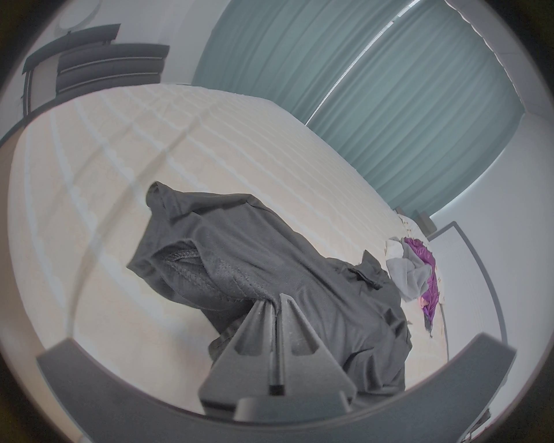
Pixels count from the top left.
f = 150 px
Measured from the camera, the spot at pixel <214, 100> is 17.4 inches away.
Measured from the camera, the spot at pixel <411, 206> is 52.1 inches away.
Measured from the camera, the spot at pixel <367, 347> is 7.0 inches away.
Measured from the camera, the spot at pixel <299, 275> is 7.9 inches away.
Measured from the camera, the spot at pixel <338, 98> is 41.2 inches away.
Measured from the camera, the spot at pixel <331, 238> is 12.3 inches away.
